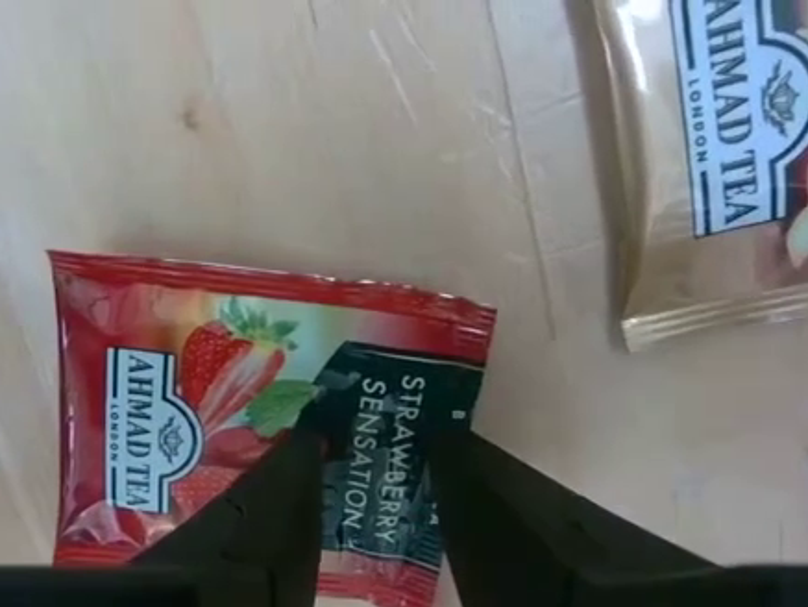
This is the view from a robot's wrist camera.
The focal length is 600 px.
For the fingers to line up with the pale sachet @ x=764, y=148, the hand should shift 47 millimetres right.
